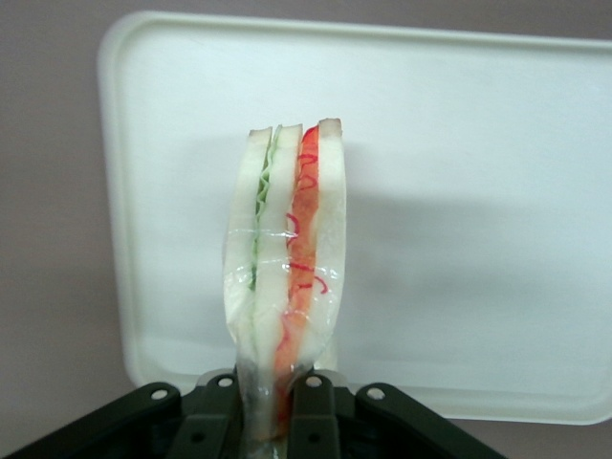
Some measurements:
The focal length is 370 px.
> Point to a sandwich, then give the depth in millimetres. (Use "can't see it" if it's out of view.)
column 287, row 257, 133 mm
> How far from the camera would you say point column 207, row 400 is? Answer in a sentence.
I'd estimate 109 mm.
